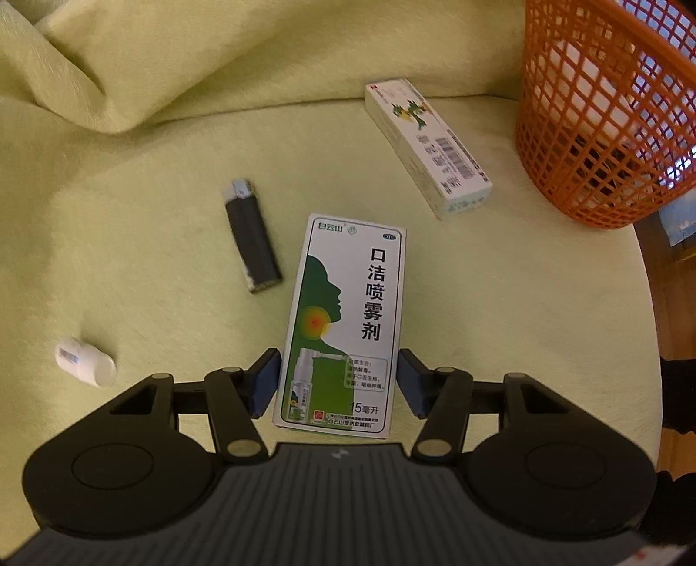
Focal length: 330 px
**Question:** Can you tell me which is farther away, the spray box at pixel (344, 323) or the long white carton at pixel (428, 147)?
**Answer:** The long white carton

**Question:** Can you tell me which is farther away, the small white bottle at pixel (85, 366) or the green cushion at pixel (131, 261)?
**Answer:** The green cushion

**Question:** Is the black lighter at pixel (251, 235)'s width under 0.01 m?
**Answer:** No

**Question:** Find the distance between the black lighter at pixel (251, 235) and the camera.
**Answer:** 19.9 cm

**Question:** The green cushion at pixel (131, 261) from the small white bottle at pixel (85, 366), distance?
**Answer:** 8.6 cm

